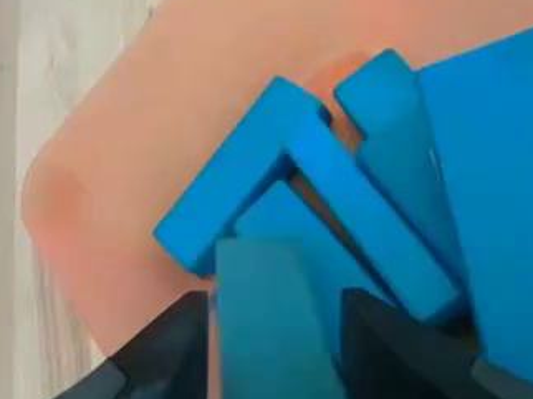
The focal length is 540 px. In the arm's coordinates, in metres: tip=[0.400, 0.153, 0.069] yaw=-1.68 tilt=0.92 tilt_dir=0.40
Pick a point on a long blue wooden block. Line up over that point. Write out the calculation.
Long blue wooden block: at (273, 363)
Going straight down, the gripper lands at: (278, 320)
Error right in the picture ≈ 0.000 m
Error up in the picture ≈ -0.009 m
Picture right, in the arm's axes = (cos(yaw), sin(yaw)) = (cos(-1.68), sin(-1.68)) = (-0.109, -0.994)
Picture up, in the arm's axes = (-sin(yaw), cos(yaw)) = (0.994, -0.109)
Move = error right × picture right + error up × picture up = 0.000 × (-0.109, -0.994) + (-0.009) × (0.994, -0.109) = (-0.009, 0.001) m
Goal = tip + move = (0.400, 0.153) + (-0.009, 0.001) = (0.391, 0.154) m
Length of the move = √((-0.009)² + 0.001²) = 0.009 m
Lined up already (within 0.02 m)? 0.009 < 0.02, so yes
